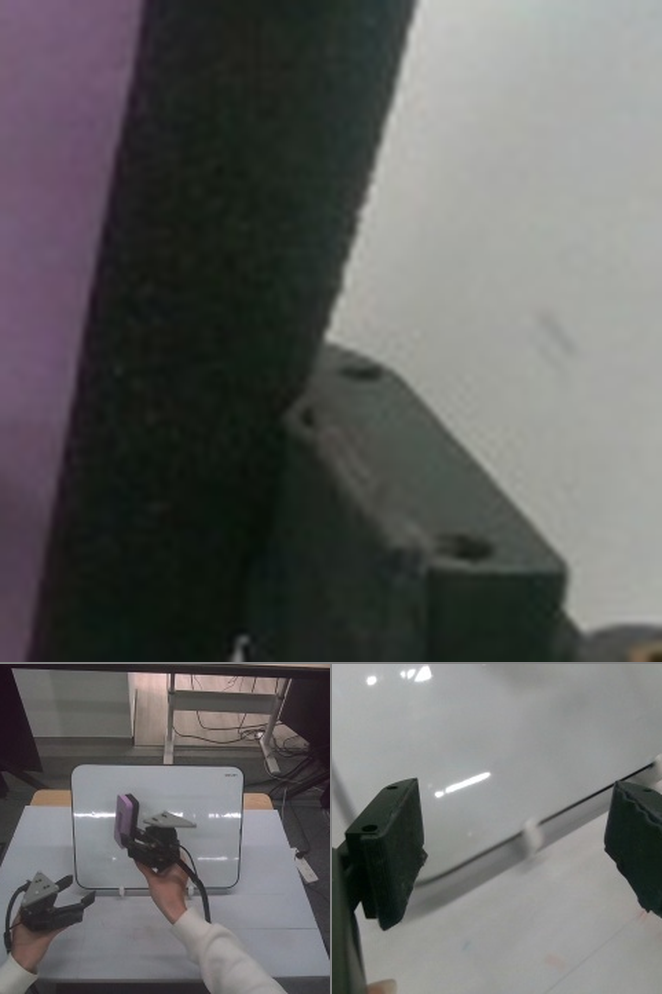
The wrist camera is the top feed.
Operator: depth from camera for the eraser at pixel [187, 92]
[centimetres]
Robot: 8.5 centimetres.
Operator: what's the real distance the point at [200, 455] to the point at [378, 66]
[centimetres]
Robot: 2.8 centimetres.
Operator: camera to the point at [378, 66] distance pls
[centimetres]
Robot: 8.6 centimetres.
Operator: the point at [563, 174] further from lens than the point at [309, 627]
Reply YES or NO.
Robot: YES.
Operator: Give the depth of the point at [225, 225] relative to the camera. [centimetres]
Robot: 8.9 centimetres.
